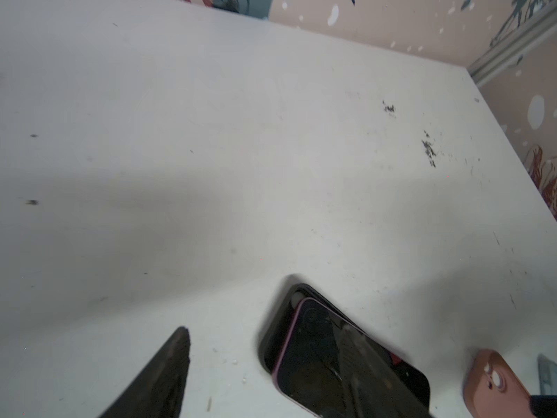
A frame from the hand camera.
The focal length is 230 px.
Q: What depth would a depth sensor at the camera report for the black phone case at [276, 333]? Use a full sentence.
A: The depth of the black phone case at [276, 333] is 20.4 centimeters.
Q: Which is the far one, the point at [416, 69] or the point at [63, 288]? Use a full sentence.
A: Checking the point at [416, 69] against the point at [63, 288], the farther from the camera turns out to be the point at [416, 69].
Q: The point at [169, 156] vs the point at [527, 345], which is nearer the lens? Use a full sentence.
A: Of the two, the point at [169, 156] and the point at [527, 345], the one nearest the camera is the point at [169, 156].
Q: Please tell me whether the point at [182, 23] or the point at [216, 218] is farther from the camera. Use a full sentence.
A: Between the point at [182, 23] and the point at [216, 218], the object deeper in the scene is the point at [182, 23].
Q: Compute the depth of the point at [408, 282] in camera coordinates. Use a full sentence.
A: The point at [408, 282] lies at roughly 28.6 centimeters from the camera.
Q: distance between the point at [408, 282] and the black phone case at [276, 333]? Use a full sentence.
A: The segment joining the point at [408, 282] and the black phone case at [276, 333] has a length of 17.5 centimeters.
